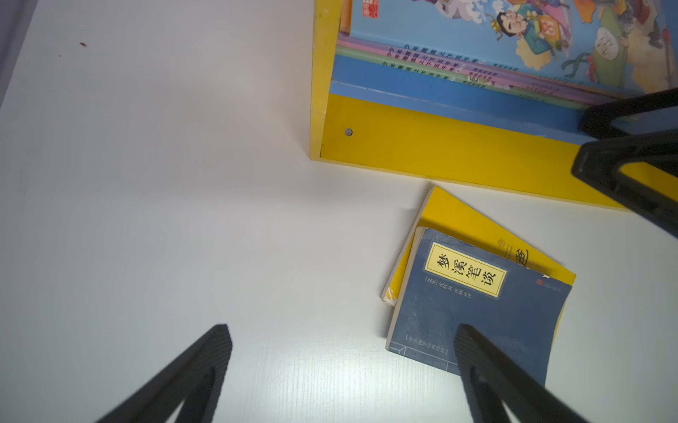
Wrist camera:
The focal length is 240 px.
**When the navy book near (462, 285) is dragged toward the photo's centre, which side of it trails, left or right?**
Right.

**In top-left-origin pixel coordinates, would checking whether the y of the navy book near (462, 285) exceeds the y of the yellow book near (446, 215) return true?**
Yes.

